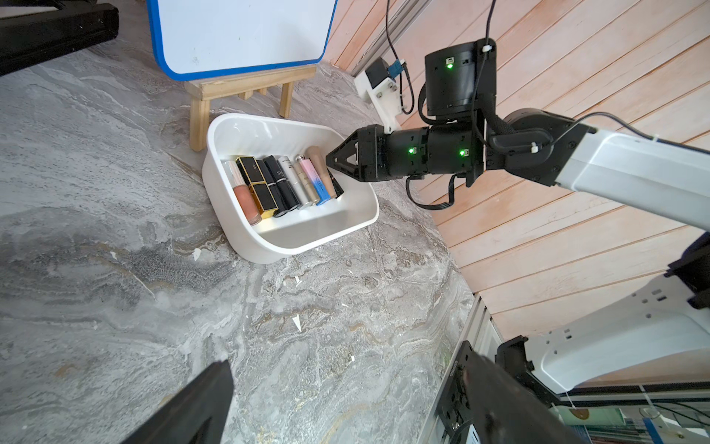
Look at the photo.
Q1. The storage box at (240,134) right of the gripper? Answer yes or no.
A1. No.

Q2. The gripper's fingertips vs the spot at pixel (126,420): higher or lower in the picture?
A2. Higher.

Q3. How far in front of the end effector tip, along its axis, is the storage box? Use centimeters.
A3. 23.4

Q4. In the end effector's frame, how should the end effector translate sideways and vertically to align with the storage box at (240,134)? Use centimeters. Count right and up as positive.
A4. [-12.2, 4.8]

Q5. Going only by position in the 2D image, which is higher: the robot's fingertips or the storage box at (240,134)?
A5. The storage box at (240,134).

